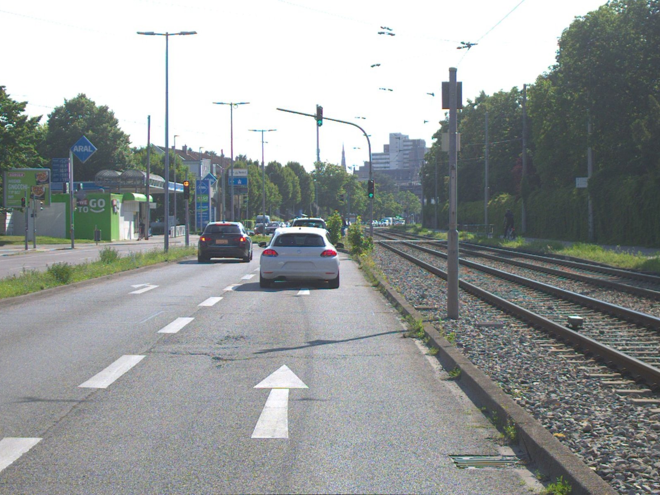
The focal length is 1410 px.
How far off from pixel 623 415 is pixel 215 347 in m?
6.94

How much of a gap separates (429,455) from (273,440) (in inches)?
46.6

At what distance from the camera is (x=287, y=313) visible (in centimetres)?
2232

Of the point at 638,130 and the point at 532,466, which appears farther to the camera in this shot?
the point at 638,130

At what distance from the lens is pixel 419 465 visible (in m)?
8.96

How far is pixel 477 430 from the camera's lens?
412 inches

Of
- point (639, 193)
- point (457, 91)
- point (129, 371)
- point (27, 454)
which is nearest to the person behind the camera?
point (27, 454)

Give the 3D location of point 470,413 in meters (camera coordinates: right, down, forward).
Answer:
(1.11, 1.31, 11.26)

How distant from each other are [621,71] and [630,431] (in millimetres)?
61888

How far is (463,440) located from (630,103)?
6053 centimetres

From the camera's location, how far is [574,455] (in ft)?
28.2

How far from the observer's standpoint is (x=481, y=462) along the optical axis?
30.6 feet

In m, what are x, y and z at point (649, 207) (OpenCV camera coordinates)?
(14.16, -1.76, 62.70)

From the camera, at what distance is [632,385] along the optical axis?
41.5 ft

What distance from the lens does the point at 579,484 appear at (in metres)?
7.85

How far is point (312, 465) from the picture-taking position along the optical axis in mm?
8769

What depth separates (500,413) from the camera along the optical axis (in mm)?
11248

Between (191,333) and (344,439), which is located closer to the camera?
(344,439)

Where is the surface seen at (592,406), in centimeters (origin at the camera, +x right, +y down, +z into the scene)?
(207, 125, 1118)

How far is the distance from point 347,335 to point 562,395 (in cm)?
665

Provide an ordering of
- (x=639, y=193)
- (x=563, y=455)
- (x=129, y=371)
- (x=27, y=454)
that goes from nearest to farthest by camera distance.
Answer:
(x=563, y=455) → (x=27, y=454) → (x=129, y=371) → (x=639, y=193)

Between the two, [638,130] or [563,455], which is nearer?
[563,455]

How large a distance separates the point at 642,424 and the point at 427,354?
572 centimetres
